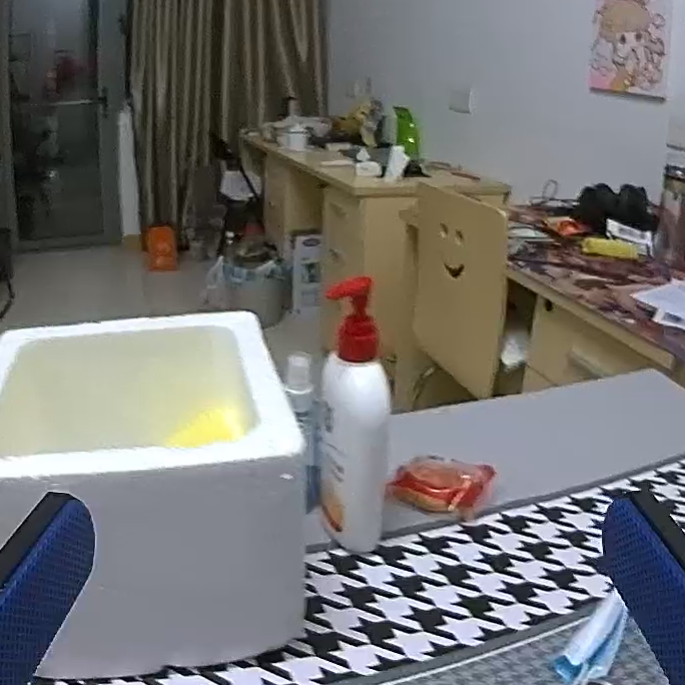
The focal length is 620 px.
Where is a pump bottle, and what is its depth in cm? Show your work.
Pixel: (355, 420)
Endpoints: (320, 414), (391, 414)
Apparent size = 391 - 320 = 71 px
True size ~ 4.8 cm
Distance = focal length * true size / apparent size = 620 * 4.8 / 71 = 41.9 cm
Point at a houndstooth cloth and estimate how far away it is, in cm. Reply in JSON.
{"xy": [442, 601], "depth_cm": 38.5}
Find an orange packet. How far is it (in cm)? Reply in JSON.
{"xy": [439, 482], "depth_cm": 47.7}
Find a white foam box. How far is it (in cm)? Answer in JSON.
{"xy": [132, 479], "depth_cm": 25.4}
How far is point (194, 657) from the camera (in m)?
0.316
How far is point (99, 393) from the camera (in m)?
0.395
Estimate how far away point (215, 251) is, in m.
3.428
